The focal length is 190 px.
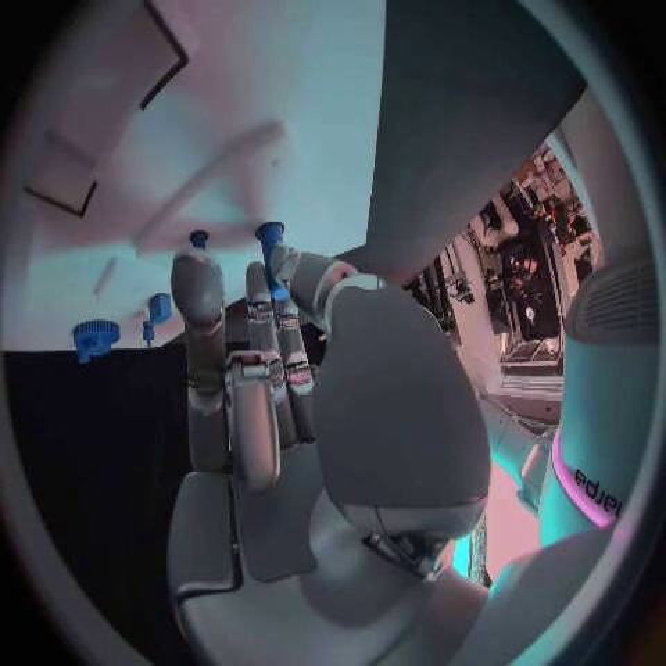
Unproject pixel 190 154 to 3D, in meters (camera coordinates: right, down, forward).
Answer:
(-0.061, -0.063, 0.054)

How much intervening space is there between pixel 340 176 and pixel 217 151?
80 mm

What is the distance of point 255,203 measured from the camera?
0.329ft

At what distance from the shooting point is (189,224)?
86mm

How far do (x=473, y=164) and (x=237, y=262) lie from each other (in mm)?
236

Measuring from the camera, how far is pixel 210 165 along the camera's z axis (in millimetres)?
64

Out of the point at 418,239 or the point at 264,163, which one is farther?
the point at 418,239

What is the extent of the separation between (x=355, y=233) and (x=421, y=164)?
9.2cm

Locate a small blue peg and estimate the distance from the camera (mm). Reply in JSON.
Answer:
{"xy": [269, 240], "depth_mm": 118}

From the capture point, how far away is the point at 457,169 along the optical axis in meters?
0.127

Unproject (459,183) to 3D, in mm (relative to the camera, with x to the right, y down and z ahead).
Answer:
(140, -127, 147)

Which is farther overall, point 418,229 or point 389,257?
point 389,257

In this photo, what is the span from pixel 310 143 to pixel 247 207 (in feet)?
0.160

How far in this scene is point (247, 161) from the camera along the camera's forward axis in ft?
0.239

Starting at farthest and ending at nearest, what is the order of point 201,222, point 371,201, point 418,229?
point 418,229
point 371,201
point 201,222

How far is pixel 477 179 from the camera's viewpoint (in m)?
0.142

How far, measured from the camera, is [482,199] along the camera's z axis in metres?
0.183

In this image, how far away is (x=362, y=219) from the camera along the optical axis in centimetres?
17.2
